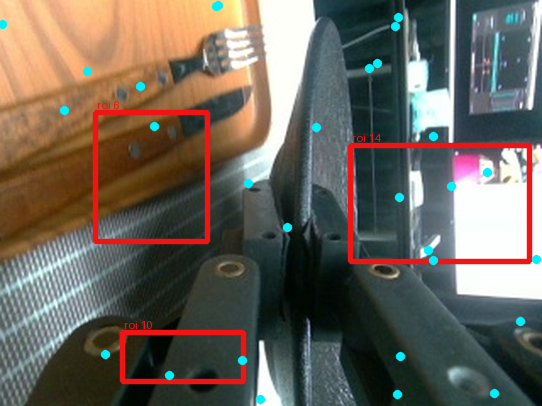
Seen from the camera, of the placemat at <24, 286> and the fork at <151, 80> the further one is the fork.
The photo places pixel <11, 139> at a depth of four inches.
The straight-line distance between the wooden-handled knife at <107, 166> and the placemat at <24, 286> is two inches.
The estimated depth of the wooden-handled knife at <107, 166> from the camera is five inches.
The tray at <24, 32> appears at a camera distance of five inches.
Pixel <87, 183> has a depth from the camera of five inches.
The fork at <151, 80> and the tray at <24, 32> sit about two inches from each other.
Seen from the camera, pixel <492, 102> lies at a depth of fifty-nine inches.
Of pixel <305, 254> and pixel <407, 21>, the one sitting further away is pixel <407, 21>.
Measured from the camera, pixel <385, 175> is seventy-one inches away.
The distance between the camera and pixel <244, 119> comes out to ten inches.
